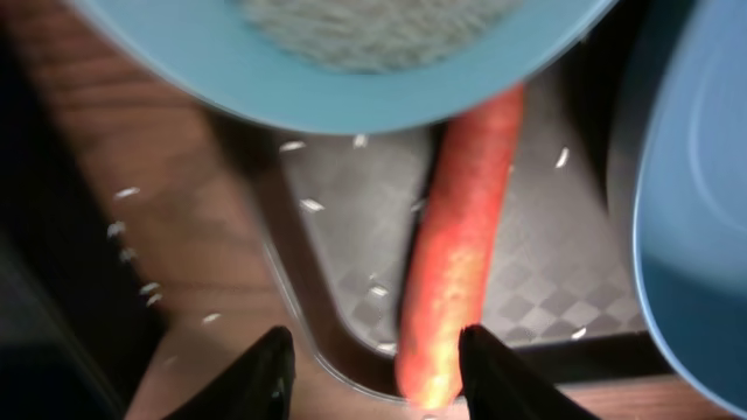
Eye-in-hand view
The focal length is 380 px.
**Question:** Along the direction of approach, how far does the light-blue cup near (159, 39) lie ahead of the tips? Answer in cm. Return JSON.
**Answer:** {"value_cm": 1.6}

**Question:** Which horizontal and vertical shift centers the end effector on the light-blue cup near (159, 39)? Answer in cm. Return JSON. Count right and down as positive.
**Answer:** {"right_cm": -4.5, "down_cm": -7.0}

